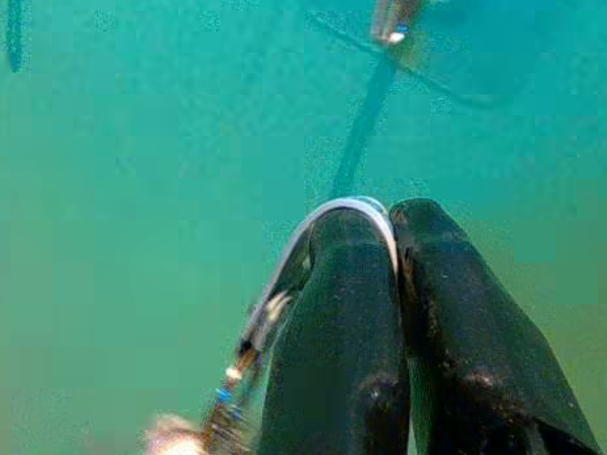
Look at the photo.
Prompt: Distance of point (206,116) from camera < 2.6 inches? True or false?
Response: false

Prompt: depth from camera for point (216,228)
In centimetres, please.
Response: ~16.8 centimetres

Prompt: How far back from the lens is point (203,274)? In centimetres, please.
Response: ~17.6 centimetres

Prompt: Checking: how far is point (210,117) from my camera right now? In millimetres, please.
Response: ~153 millimetres

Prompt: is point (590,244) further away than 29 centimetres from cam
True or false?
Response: false

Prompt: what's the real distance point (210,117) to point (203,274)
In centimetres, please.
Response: ~5.2 centimetres

